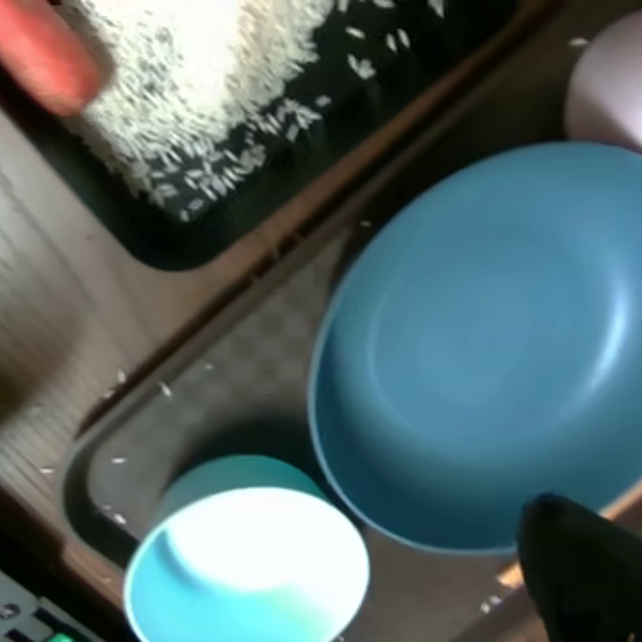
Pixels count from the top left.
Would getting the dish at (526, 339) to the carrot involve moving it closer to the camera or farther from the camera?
Closer
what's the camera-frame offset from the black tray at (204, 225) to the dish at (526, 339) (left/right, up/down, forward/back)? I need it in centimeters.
16.9cm right, 5.3cm down, 4.4cm forward
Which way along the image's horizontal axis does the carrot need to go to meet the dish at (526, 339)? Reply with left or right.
Right
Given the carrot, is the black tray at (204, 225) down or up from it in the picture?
Down
